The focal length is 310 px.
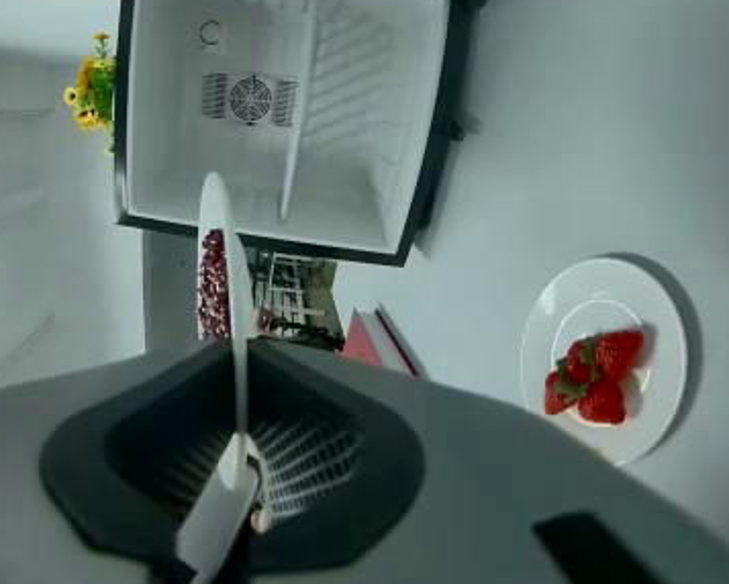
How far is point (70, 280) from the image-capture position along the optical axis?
2.321 metres

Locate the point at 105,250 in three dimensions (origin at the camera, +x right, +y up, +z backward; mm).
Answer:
(-2458, 257, -2281)

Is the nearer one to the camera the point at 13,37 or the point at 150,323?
the point at 13,37

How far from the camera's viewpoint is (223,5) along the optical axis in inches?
13.35

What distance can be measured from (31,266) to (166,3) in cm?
345.3

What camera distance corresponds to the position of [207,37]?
37.9cm

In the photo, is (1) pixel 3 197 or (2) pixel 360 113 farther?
(1) pixel 3 197

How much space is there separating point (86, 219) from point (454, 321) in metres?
3.189

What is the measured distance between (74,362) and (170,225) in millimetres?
4169

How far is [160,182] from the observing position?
42.1 centimetres

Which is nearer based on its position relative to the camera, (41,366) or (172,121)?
(172,121)

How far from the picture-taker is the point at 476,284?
40.7 cm

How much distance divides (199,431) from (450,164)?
0.464 metres

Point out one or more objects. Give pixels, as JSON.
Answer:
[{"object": "smaller white plate", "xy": [576, 303]}]

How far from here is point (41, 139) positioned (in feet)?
4.966

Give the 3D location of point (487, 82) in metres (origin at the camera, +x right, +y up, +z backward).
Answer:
(0.177, 0.249, -0.351)

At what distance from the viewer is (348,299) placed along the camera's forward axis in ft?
2.993

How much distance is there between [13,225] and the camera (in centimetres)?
153.9
